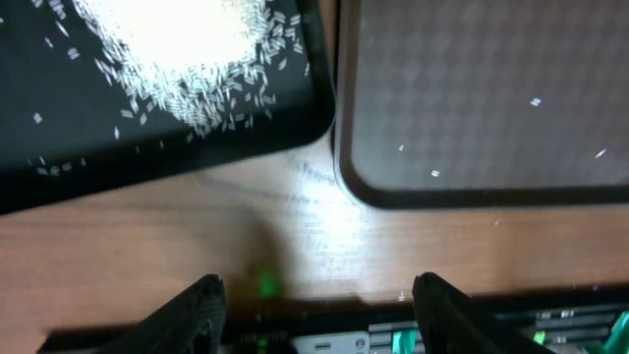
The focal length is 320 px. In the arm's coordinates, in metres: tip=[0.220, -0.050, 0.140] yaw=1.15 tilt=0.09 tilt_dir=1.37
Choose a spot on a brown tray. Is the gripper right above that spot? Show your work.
Brown tray: at (484, 111)
Spot straight below the gripper: (298, 153)
Error right in the picture: about 0.138 m
Error up in the picture: about 0.017 m
Picture right, in the arm's axes = (cos(yaw), sin(yaw)) = (cos(1.15), sin(1.15)) = (0.408, 0.913)
Picture up, in the arm's axes = (-sin(yaw), cos(yaw)) = (-0.913, 0.408)
Move = error right * picture right + error up * picture up = 0.138 * (0.408, 0.913) + 0.017 * (-0.913, 0.408) = (0.041, 0.133) m
Target = tip + move = (0.220, -0.050) + (0.041, 0.133) = (0.261, 0.083) m
Length of the move = sqrt(0.041^2 + 0.133^2) = 0.139 m
Lined up (within 0.02 m)? 0.139 >= 0.02, so no
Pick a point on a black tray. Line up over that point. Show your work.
Black tray: at (53, 87)
Spot straight below the gripper: (298, 153)
Error right in the picture: about -0.156 m
Error up in the picture: about 0.036 m
Picture right, in the arm's axes = (cos(yaw), sin(yaw)) = (cos(1.15), sin(1.15)) = (0.408, 0.913)
Picture up, in the arm's axes = (-sin(yaw), cos(yaw)) = (-0.913, 0.408)
Move = error right * picture right + error up * picture up = -0.156 * (0.408, 0.913) + 0.036 * (-0.913, 0.408) = (-0.097, -0.128) m
Target = tip + move = (0.220, -0.050) + (-0.097, -0.128) = (0.123, -0.178) m
Length of the move = sqrt((-0.097)^2 + (-0.128)^2) = 0.161 m
Lined up to begin with (within 0.02 m)? 0.161 >= 0.02, so no
